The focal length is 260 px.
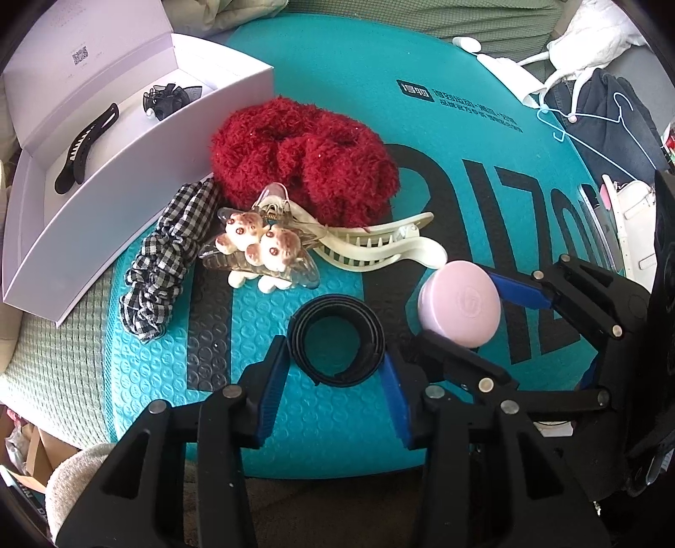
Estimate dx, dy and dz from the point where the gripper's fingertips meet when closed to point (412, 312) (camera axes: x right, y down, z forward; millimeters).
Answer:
(52, -8, 33)

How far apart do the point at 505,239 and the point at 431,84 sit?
0.252 metres

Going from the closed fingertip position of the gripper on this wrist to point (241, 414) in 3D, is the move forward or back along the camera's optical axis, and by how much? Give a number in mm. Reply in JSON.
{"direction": "back", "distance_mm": 61}

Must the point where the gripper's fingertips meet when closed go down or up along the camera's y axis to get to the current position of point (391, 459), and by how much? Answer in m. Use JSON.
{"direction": "down", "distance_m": 0.085}

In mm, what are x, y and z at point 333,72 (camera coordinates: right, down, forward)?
(-1, -250, 253)

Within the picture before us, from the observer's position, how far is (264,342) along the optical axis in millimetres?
148

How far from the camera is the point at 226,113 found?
143 mm

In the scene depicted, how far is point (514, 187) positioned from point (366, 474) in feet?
0.997

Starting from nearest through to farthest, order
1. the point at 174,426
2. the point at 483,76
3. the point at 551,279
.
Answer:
the point at 174,426
the point at 551,279
the point at 483,76

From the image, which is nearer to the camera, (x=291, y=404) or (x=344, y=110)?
(x=291, y=404)

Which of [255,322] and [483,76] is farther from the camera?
[483,76]

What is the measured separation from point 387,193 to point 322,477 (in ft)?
0.592

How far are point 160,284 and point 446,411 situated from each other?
0.481ft

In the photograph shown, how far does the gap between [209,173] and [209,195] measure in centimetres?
3.9

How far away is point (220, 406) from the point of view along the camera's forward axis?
0.068m

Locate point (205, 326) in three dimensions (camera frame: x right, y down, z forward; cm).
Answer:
(-8.0, 3.3, 14.5)

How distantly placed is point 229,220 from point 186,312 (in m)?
0.070

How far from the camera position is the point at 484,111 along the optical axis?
278 millimetres

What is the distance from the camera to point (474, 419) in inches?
2.52

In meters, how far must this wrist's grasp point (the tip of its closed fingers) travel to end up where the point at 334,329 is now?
0.024

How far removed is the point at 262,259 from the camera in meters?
0.121

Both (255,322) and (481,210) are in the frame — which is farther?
(481,210)

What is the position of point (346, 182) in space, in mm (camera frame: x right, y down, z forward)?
(7, -49, 136)

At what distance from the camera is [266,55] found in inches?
10.18

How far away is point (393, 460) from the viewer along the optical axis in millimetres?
131

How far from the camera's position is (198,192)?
5.77 inches

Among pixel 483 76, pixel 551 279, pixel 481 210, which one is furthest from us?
pixel 483 76
